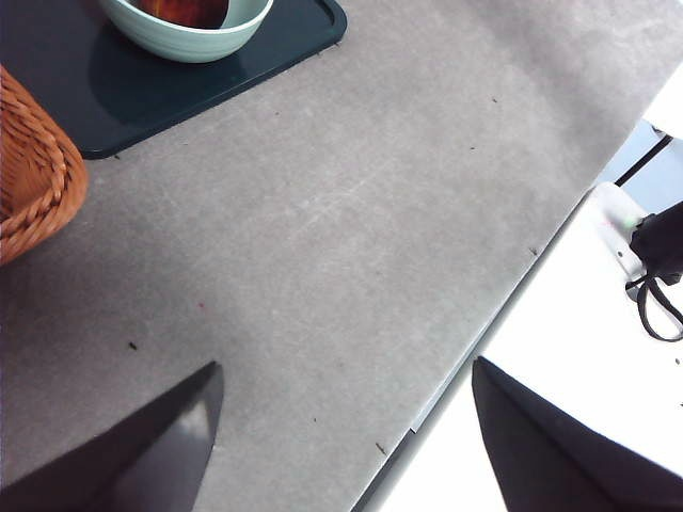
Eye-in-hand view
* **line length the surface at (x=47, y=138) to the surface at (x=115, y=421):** 0.146 meters
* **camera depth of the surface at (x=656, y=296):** 0.451 meters
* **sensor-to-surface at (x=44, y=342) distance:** 0.254 meters
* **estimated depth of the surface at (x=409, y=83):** 0.439 meters
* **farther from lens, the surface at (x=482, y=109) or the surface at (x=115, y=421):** The surface at (x=482, y=109)
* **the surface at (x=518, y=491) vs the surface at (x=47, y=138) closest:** The surface at (x=518, y=491)
